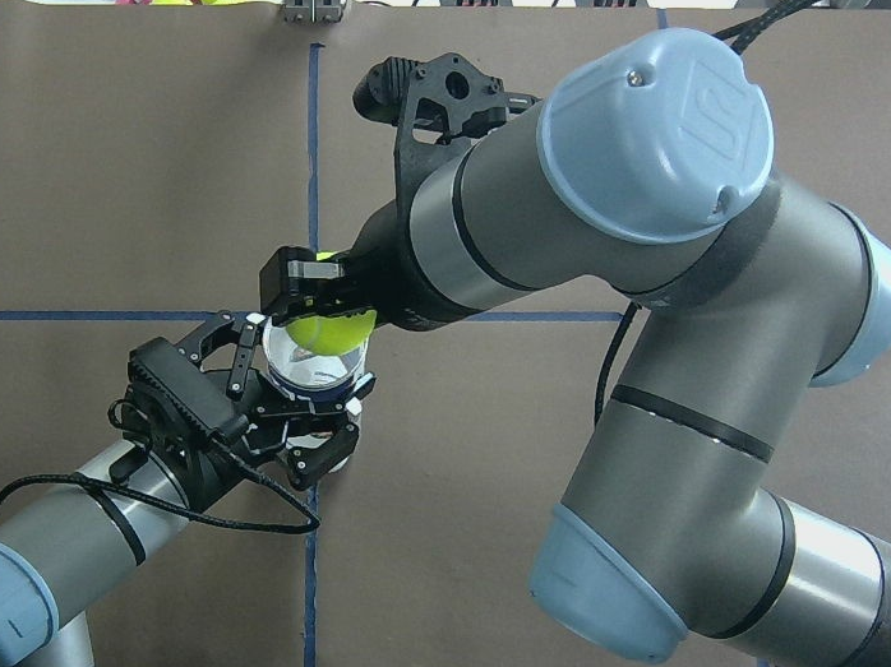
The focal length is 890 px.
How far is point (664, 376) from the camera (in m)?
0.389
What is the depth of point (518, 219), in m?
0.368
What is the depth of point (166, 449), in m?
0.570
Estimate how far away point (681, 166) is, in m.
0.311
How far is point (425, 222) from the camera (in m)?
0.425
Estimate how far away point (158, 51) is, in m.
1.019
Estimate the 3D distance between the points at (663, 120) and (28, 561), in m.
0.415
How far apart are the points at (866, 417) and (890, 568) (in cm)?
52.9
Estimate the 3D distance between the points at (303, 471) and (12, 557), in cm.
19.7
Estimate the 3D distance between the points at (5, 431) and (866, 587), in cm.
71.8
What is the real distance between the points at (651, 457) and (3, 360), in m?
0.681
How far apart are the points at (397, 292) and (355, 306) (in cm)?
6.1
